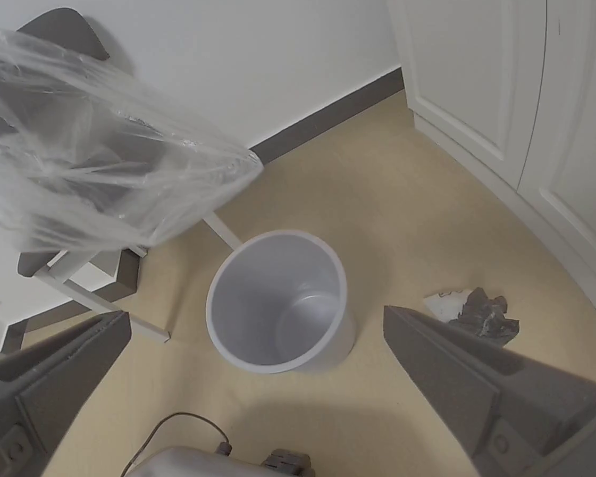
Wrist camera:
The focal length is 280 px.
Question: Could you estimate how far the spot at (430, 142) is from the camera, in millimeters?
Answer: 757mm

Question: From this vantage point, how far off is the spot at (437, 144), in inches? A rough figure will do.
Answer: 29in

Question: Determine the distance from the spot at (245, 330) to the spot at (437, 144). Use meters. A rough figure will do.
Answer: 0.70m

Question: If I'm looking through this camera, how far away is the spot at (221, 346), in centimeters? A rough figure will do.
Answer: 40cm

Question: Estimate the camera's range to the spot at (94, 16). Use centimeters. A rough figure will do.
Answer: 42cm

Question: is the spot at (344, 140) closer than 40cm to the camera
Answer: no

